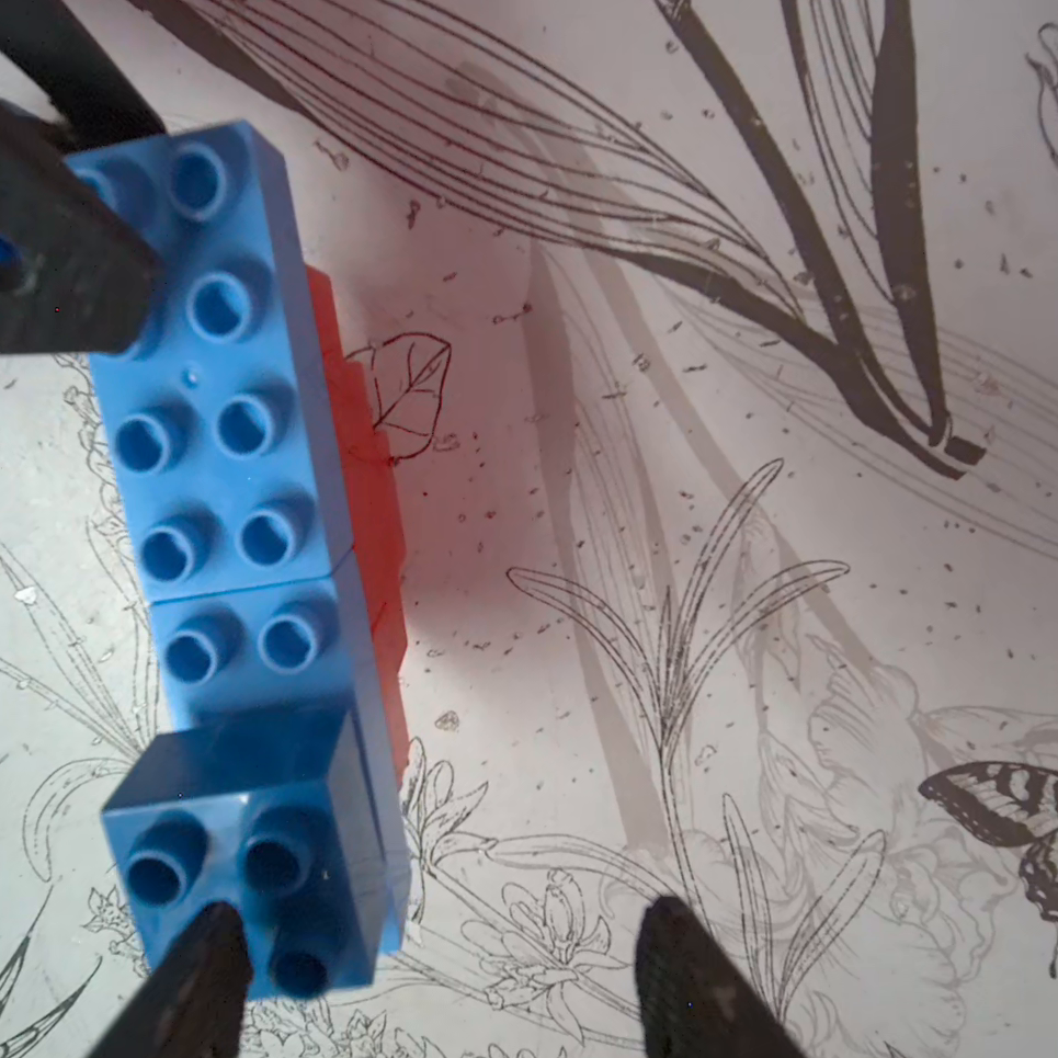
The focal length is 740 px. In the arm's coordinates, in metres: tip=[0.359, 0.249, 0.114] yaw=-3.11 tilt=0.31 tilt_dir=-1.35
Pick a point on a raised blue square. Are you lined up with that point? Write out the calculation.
Raised blue square: at (248, 846)
Spot straight below the gripper: (469, 659)
Offset right in the image ≈ -0.026 m
Offset up in the image ≈ 0.012 m (as if seen from straight overhead; perspective puts the point's pixel below the landing spot)
Image right, in the arm's axes = (cos(yaw), sin(yaw)) = (cos(-3.11), sin(-3.11)) = (-1.000, -0.032)
Image up, in the arm's axes = (-sin(yaw), cos(yaw)) = (0.032, -1.000)
Move = offset right · image right + offset up · image up = -0.026 · (-1.000, -0.032) + 0.012 · (0.032, -1.000) = (0.026, -0.011) m
Goal = tip + move = (0.359, 0.249) + (0.026, -0.011) = (0.385, 0.238) m
Length of the move = √(0.026² + (-0.011)²) = 0.028 m
Lined up (within 0.02 m)? 0.028 ≥ 0.02, so no
